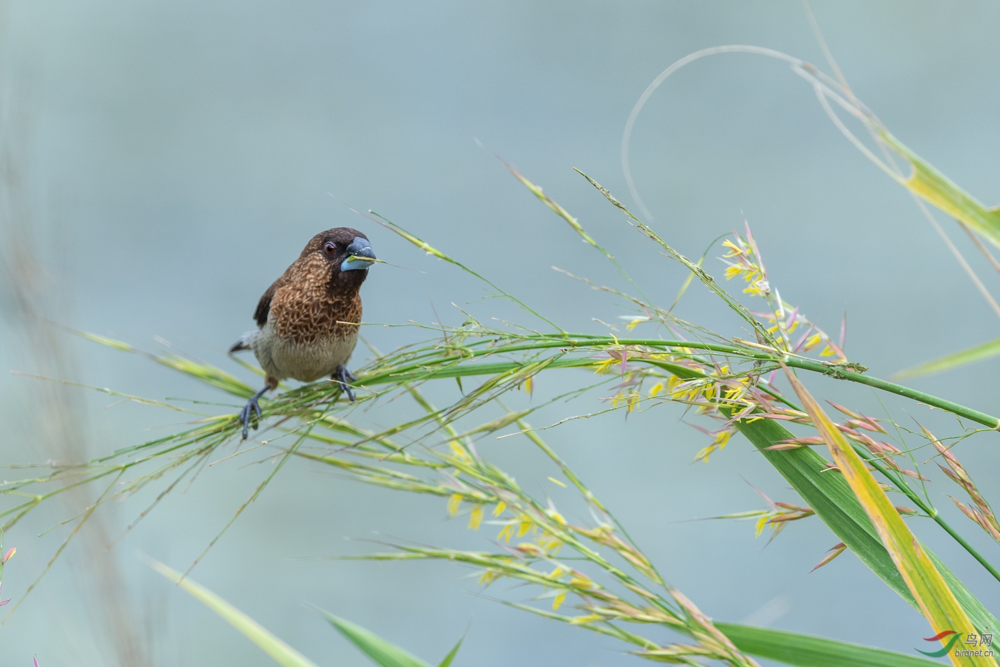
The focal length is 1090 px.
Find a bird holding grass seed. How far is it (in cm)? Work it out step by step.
Location: (311, 315)
Opposite edges: (245, 439), (355, 229)
Size in the image = sqrt((355 - 245)^2 + (439 - 229)^2) = 237 px
True size ≈ 9.3 cm
Distance from the camera = focal length * true size / size in the image = 1090 * 9.3 / 237 = 42.8 cm
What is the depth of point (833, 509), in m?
0.290
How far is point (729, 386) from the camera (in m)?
0.297
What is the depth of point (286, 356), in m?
0.439
